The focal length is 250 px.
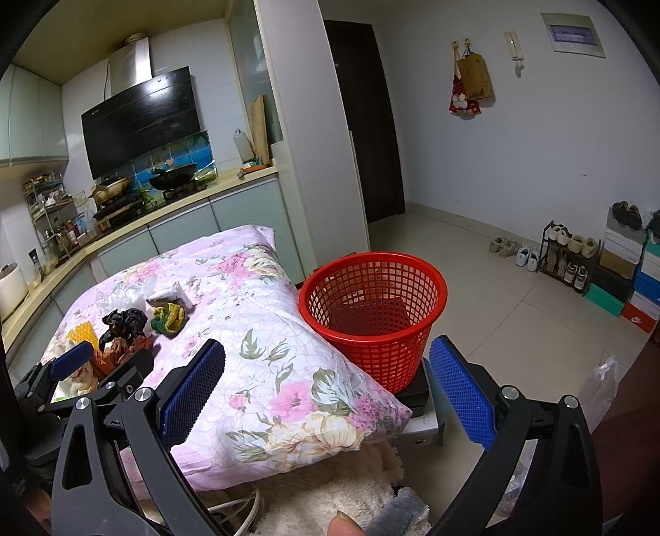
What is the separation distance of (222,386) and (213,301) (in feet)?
0.554

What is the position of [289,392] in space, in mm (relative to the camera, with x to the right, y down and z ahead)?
(-34, 107, 204)

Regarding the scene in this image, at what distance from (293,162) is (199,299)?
0.831m

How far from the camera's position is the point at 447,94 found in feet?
4.736

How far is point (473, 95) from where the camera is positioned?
1196mm

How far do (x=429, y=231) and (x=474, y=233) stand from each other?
1.303 ft

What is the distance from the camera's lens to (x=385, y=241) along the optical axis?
197.9 cm

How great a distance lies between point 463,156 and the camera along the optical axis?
1.647 metres

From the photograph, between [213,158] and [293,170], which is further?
[213,158]

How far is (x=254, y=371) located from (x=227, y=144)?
176.8 cm

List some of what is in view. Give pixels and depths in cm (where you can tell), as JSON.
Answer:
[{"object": "red basket", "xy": [373, 313], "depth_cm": 46.7}, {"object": "shoe boxes", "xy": [637, 285]}]

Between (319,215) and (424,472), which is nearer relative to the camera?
(424,472)

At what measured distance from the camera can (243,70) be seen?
3.930ft

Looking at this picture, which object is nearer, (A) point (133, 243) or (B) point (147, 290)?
(B) point (147, 290)

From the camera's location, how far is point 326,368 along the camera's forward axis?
0.227 m

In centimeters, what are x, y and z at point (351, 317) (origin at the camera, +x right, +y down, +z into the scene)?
(4.4, 8.6, 46.6)

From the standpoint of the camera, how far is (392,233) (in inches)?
82.43

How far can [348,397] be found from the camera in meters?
0.200
